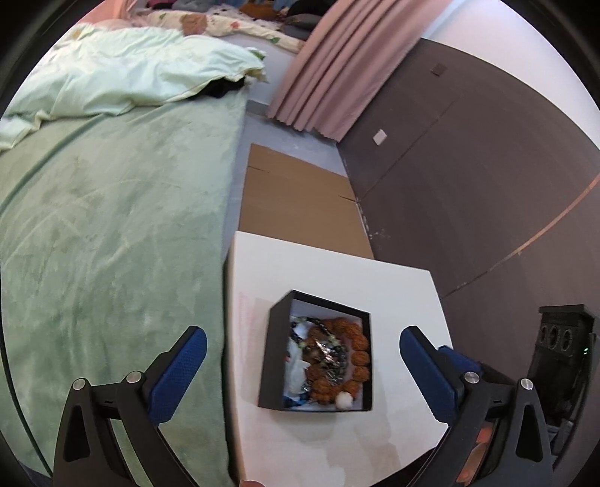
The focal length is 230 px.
Question: What's the distance from my viewpoint to the green bed near (112,232)?
Options: 36.6cm | 20.6cm | 64.9cm | 115.0cm
Answer: 20.6cm

Question: please estimate depth for the white table near (330,269)
Options: 19.1cm | 34.3cm | 10.6cm | 61.7cm
Answer: 34.3cm

Question: Give the depth of pixel (246,140) relative to the camera.
Options: 70.3cm | 41.7cm | 118.3cm
Answer: 118.3cm

Question: Distance between the dark wall panel near (468,168) and the white table near (330,269) please
Options: 81.7cm | 55.1cm
Answer: 81.7cm

Question: Q: distance between the pink curtain near (337,75) and the black box near (269,359)?
Options: 73.2cm | 335.3cm | 156.6cm
Answer: 156.6cm

Question: Compute the depth of the pink curtain near (337,75) in camera coordinates.
Options: 198.7cm | 109.4cm
Answer: 109.4cm

Question: For this photo, is the dark wall panel near (468,168) or the black box near (269,359) closer to the camera?
Options: the black box | the dark wall panel
Answer: the black box

